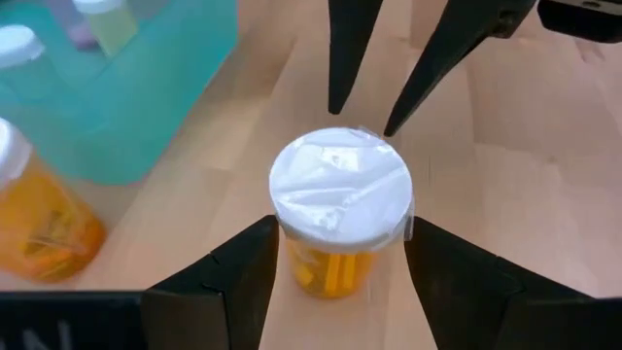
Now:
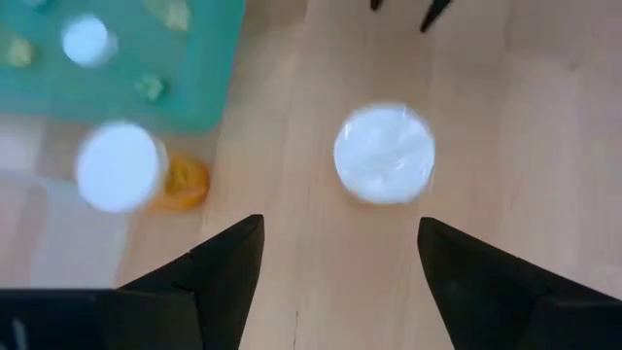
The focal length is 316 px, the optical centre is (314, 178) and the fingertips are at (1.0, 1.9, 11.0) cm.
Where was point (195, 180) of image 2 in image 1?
[80, 231]
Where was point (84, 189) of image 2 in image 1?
out of view
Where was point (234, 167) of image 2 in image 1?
[144, 231]
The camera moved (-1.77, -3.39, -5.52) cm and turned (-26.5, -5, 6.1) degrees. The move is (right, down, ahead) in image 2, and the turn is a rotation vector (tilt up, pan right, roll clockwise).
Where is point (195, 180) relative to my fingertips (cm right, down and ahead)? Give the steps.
In image 1: (80, 231)
Lens distortion: small
With the camera's turn undone = (80, 231) rotated by (26.5, 5, -6.1) degrees = (116, 106)
Parallax in x = 116 - 195 = -79 px
Pixels from centre = 116 - 314 = -198 px
Depth = (focal length * move right - pixels from centre * move ahead) / parallax = (316 * (-1.77) - (-198) * (-5.52)) / (-79) = (-559.32 - 1092.96) / (-79) = -1652.28 / (-79) = 20.9 cm
Right of the camera = (x - centre x) * depth / focal length = (195 - 314) * 20.9 / 316 = -7.9 cm
Down from the camera = (y - centre y) * depth / focal length = (180 - 178) * 20.9 / 316 = 0.1 cm
Offset = (right, down, depth) - fingertips = (-7.9, 0.1, 20.9) - (1.0, 1.9, 11.0) = (-8.9, -1.8, 9.9) cm
Between the fingers? no
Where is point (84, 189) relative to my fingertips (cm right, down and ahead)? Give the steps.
In image 1: out of view, so can't triangulate
Estimated depth ~ 15.2 cm
Right of the camera = (x - centre x) * depth / focal length = (84 - 314) * 15.2 / 316 = -11.1 cm
Down from the camera = (y - centre y) * depth / focal length = (189 - 178) * 15.2 / 316 = 0.5 cm
Offset = (right, down, depth) - fingertips = (-11.1, 0.5, 15.2) - (1.0, 1.9, 11.0) = (-12.1, -1.4, 4.2) cm
Between the fingers? no
